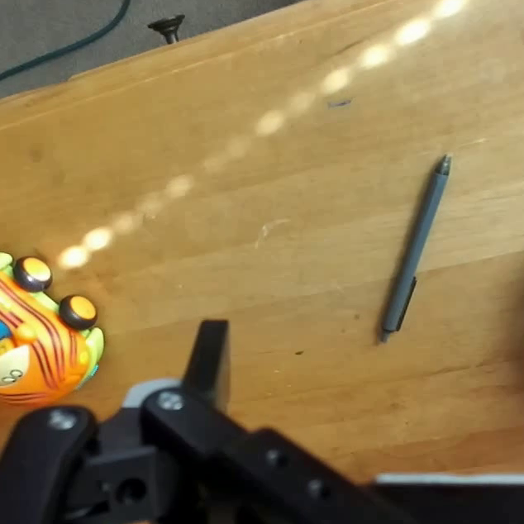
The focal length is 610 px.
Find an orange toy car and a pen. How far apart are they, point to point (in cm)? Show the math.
Orange toy car: pixel (30, 340), depth ~ 42.5 cm
Pen: pixel (405, 282), depth ~ 42.7 cm
Gap in the image plane ~ 26.7 cm
Depth gap = 42.7 - 42.5 = 0.2 cm
Straight-line distance = sqrt(gap in the image plane**2 + depth gap**2) = sqrt(26.7**2 + 0.2**2) = 26.7 cm
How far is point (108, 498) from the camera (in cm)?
11.3
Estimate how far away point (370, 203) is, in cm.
41.3
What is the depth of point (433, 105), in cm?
38.2
